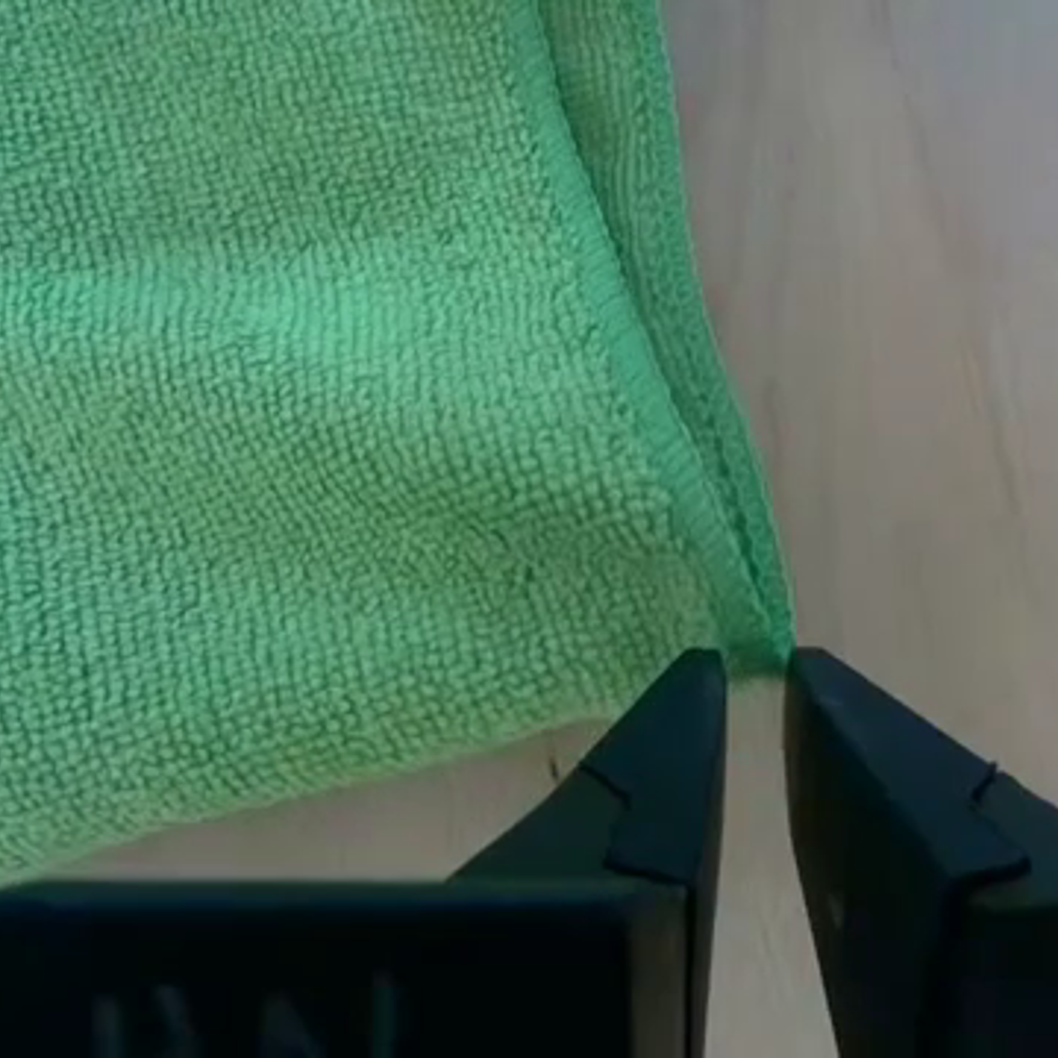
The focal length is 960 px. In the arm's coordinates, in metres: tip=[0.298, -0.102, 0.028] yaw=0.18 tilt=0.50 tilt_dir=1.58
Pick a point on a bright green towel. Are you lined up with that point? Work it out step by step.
Bright green towel: pixel (239, 501)
Going straight down, the gripper lands at: (709, 696)
Gap right in the picture ≈ -0.070 m
Gap up in the picture ≈ 0.029 m
Picture right, in the arm's axes = (cos(yaw), sin(yaw)) = (cos(0.18), sin(0.18)) = (0.984, 0.179)
Picture up, in the arm's axes = (-sin(yaw), cos(yaw)) = (-0.179, 0.984)
Move = gap right × picture right + gap up × picture up = -0.070 × (0.984, 0.179) + 0.029 × (-0.179, 0.984) = (-0.074, 0.016) m
New position = tip + move = (0.298, -0.102) + (-0.074, 0.016) = (0.224, -0.086) m
Length of the move = √((-0.074)² + 0.016²) = 0.076 m
Lined up (within 0.02 m)? 0.076 ≥ 0.02, so no
